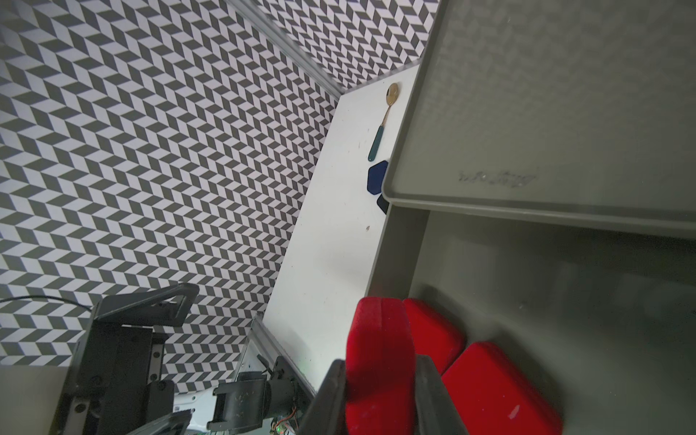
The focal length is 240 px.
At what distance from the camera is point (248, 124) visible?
0.631 meters

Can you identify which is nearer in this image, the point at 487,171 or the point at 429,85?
the point at 487,171

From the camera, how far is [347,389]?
81mm

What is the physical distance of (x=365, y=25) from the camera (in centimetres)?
51.9

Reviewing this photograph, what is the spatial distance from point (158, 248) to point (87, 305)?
0.499 feet

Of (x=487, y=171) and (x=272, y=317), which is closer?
(x=487, y=171)

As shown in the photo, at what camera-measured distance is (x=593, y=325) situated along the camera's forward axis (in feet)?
0.445

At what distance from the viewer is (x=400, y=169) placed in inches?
7.33

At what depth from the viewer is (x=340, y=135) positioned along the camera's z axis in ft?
2.252

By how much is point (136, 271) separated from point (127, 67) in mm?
394

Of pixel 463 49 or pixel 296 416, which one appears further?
pixel 296 416

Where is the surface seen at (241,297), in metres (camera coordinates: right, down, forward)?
(-0.357, 0.187, 0.692)

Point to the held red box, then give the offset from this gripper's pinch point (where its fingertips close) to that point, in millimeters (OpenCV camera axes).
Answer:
[376, 339], offset (-2, -14, -8)

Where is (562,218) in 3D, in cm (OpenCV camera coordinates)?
(8.8, -0.4, 10.9)

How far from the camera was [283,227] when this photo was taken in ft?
2.409

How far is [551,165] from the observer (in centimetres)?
12.0

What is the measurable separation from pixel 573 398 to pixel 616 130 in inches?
5.19

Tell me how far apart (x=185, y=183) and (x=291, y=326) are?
0.402 m
